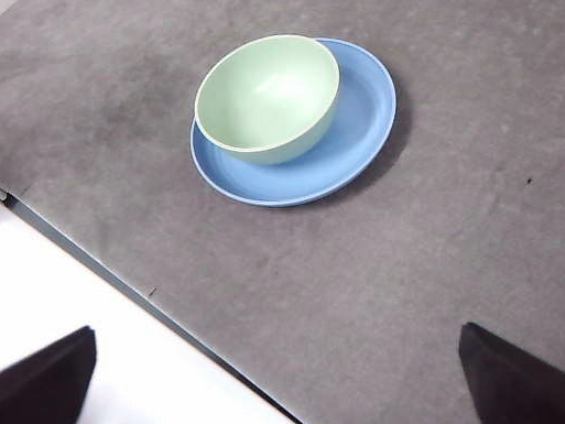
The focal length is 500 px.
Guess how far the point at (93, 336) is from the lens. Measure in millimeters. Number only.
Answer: 122
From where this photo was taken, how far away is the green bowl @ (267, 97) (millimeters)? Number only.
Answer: 501
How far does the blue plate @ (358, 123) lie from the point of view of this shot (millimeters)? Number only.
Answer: 465
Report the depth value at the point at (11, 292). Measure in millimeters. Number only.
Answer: 475
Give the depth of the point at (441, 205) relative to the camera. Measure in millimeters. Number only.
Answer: 407
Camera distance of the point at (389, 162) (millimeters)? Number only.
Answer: 441
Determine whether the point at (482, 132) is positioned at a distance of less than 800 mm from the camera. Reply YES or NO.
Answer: YES.
